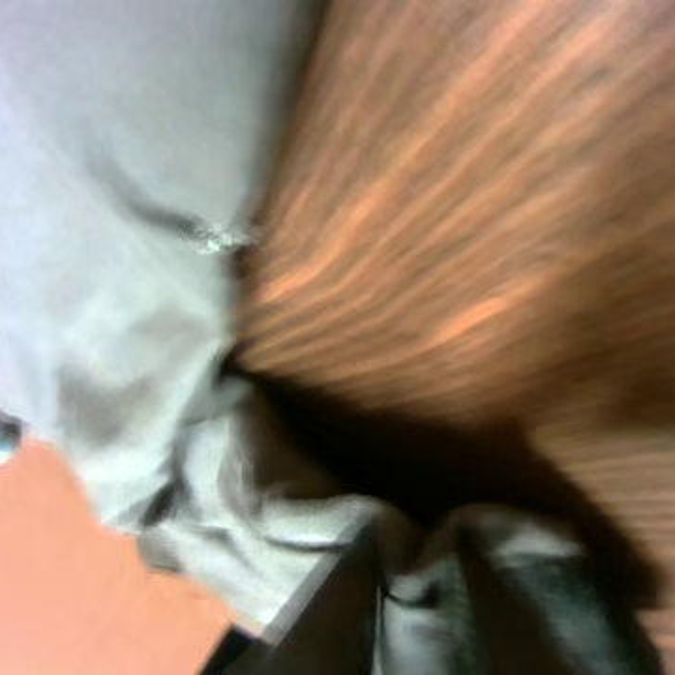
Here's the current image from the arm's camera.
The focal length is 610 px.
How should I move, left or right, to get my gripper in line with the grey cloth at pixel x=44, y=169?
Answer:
left
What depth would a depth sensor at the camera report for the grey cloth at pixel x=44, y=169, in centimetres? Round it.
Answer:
12
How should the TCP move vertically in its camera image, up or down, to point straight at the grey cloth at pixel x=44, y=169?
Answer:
up
